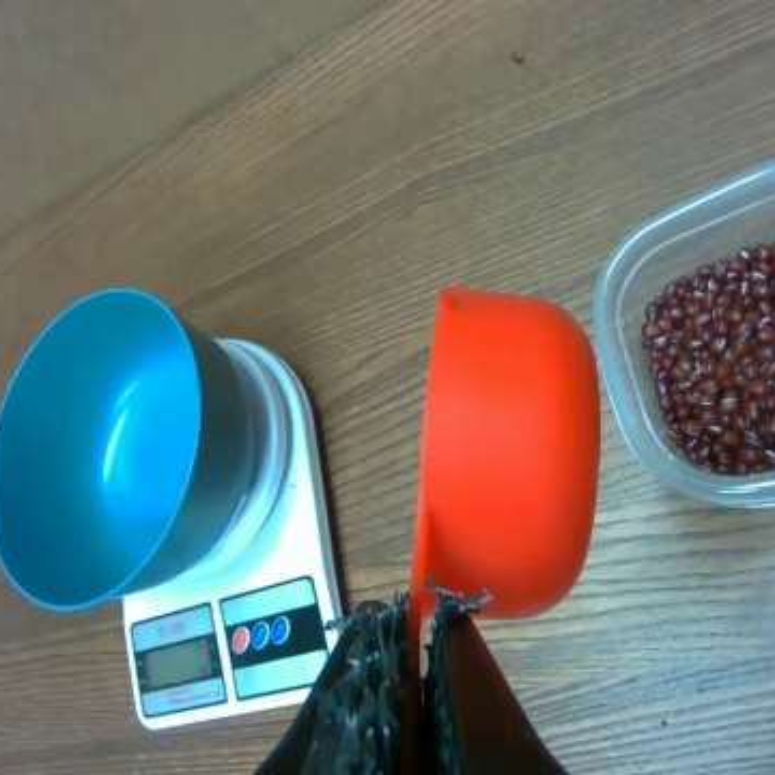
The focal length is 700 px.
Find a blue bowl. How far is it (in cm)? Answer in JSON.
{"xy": [121, 444], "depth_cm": 43.4}
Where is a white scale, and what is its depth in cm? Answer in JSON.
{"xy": [231, 638], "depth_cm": 38.9}
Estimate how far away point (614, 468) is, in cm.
32.9
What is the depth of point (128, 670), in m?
0.445
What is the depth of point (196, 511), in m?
0.329
